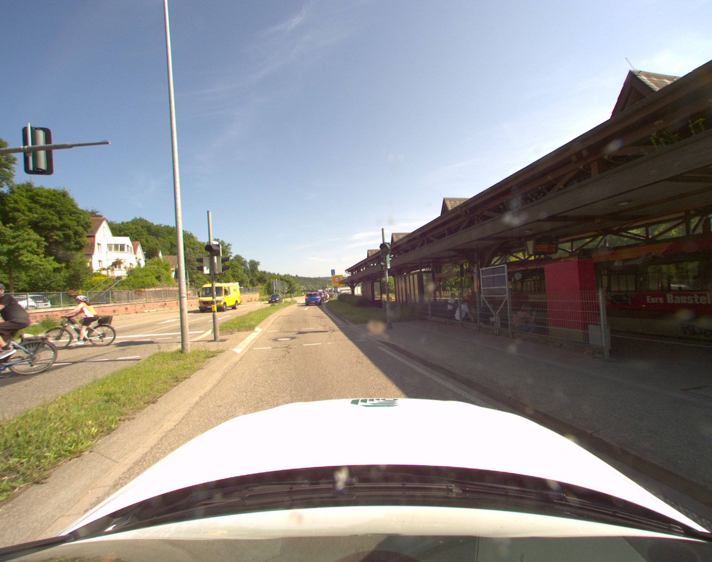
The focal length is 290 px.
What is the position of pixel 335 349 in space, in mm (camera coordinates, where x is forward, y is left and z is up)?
(7535, 525, -1766)

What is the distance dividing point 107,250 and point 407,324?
177ft

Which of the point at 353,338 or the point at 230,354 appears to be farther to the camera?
the point at 353,338

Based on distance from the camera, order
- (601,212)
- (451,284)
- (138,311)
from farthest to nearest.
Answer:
1. (451,284)
2. (138,311)
3. (601,212)

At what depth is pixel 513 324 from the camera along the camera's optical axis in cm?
760

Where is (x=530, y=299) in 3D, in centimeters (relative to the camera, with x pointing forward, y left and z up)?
(681, -426, -45)

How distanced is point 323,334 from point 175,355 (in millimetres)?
4615

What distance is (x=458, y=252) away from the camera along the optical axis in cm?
1154

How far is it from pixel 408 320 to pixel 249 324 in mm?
7048

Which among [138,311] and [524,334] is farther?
[138,311]

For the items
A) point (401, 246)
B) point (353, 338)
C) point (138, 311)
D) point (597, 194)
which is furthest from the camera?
point (138, 311)

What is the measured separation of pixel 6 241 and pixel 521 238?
29.4 m

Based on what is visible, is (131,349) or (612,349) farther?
(131,349)

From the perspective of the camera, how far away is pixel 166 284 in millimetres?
45157

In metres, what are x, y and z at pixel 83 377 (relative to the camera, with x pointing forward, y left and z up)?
(6.10, 5.46, -1.92)

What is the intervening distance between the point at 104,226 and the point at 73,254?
15.9m

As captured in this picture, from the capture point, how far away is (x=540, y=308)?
257 inches

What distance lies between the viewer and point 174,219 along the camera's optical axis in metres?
7.32

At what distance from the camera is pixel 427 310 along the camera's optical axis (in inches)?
496

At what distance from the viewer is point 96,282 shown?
37240 millimetres

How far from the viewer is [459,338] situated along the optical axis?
818 centimetres

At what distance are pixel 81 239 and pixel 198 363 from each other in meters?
39.1

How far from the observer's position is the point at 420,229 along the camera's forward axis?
15400mm
